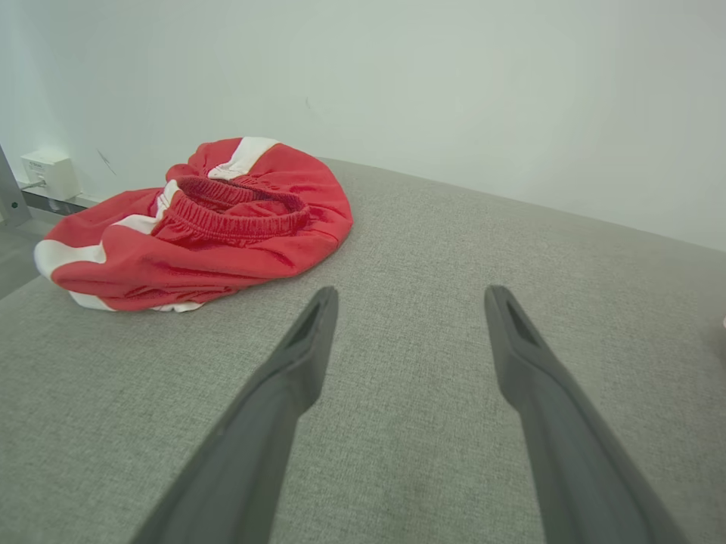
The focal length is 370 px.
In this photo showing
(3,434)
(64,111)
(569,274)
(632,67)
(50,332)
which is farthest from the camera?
(64,111)

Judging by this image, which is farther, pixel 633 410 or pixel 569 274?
pixel 569 274

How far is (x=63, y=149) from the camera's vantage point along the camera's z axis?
0.841 meters

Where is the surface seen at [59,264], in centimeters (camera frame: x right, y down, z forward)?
(-18.0, -0.5, 23.3)

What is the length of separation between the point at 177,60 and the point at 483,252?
2.127 feet

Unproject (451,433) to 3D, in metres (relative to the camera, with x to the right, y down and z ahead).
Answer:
(0.046, 0.084, 0.184)

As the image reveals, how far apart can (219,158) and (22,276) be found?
65.7 centimetres

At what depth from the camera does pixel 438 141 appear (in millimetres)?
601

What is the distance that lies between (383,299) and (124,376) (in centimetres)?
15.6

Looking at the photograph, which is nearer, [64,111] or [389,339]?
[389,339]

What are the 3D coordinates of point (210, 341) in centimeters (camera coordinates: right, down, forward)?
(-8.9, 4.2, 22.7)

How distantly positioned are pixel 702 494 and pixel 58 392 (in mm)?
339

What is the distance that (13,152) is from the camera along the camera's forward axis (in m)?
0.887

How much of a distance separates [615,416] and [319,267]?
216mm

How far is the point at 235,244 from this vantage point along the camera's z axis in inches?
10.38

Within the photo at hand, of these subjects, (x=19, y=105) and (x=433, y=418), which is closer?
(x=433, y=418)

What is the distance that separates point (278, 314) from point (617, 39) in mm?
570

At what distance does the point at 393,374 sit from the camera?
210 mm

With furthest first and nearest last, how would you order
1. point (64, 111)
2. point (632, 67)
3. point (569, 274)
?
point (64, 111)
point (632, 67)
point (569, 274)

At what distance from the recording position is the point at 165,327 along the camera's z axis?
0.771 ft

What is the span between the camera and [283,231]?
275 millimetres

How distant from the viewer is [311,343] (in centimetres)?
8.8

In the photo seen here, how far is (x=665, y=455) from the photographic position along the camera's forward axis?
17.1 cm
